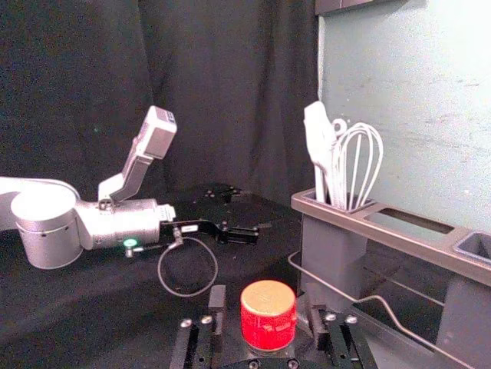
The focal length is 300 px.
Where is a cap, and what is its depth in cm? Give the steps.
Pixel: (268, 315)
Endpoints: (268, 280), (268, 351)
Apparent size = 351 − 280 = 71 px
True size ≈ 3.2 cm
Depth = focal length × true size ÷ apparent size = 300 × 3.2 ÷ 71 = 13.5 cm
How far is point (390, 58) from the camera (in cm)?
75.5
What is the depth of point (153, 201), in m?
0.395
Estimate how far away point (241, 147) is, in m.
0.914
